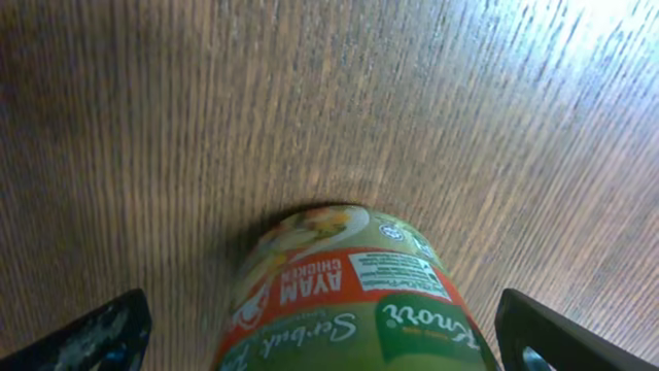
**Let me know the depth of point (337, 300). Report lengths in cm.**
about 6 centimetres

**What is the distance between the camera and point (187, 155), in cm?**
about 9 centimetres

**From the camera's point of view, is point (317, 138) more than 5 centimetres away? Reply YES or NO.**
YES

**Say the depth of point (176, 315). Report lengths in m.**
about 0.12 metres

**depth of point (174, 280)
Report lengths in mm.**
about 112 millimetres

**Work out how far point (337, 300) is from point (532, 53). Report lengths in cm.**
about 8 centimetres

